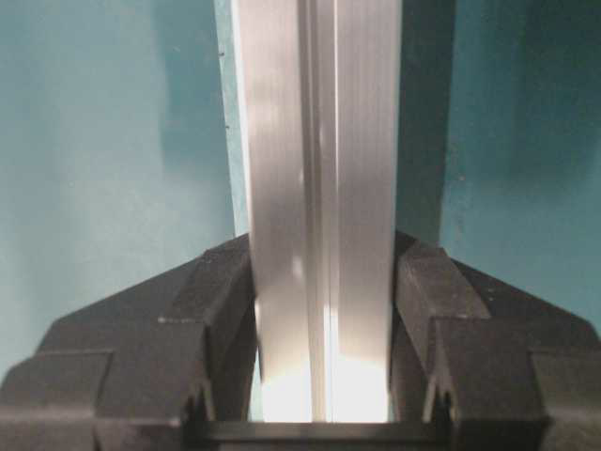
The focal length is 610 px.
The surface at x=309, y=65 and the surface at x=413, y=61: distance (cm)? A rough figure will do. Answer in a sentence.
The segment joining the surface at x=309, y=65 and the surface at x=413, y=61 has a length of 5 centimetres.
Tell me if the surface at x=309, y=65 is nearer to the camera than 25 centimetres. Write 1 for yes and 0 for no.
1
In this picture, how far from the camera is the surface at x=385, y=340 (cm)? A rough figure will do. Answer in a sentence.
From the viewpoint of this photo, the surface at x=385, y=340 is 13 centimetres away.
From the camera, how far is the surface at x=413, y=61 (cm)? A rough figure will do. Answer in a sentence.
In camera coordinates, the surface at x=413, y=61 has a depth of 16 centimetres.
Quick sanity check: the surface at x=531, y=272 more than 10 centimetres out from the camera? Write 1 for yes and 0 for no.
1
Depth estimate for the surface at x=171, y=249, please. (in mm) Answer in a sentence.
The surface at x=171, y=249 lies at roughly 187 millimetres from the camera.
